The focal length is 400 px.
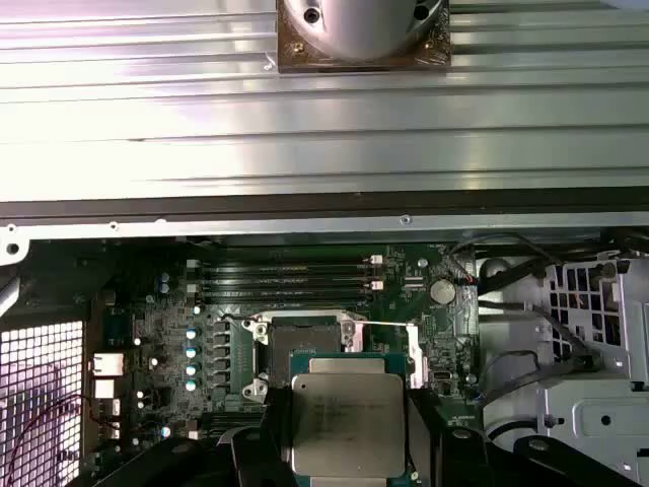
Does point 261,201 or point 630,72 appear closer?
point 261,201

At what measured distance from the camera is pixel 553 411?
9.53 inches

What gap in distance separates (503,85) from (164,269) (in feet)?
1.13

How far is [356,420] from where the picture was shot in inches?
5.93

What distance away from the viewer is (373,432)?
149 millimetres

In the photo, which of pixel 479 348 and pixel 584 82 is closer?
pixel 479 348

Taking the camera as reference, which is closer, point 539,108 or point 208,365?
point 208,365

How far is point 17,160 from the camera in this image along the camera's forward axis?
1.222 ft

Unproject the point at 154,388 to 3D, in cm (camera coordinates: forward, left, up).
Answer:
(32.7, 13.9, -11.4)

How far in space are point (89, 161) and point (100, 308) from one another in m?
0.15

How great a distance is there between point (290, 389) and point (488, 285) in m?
0.24

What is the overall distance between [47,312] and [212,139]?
0.648 ft

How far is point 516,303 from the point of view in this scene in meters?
0.34

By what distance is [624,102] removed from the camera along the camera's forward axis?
1.199ft

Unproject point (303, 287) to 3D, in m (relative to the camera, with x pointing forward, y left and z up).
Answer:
(0.331, 0.017, -0.032)

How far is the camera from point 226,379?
1.065 feet

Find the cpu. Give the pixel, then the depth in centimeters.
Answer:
[349,421], 15.1 centimeters

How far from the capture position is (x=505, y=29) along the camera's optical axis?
37.3 cm
